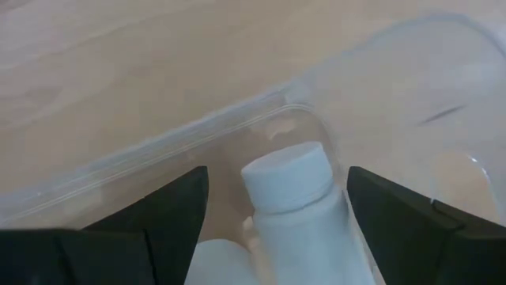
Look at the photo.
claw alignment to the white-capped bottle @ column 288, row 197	0.4 centimetres to the right / 0.3 centimetres down
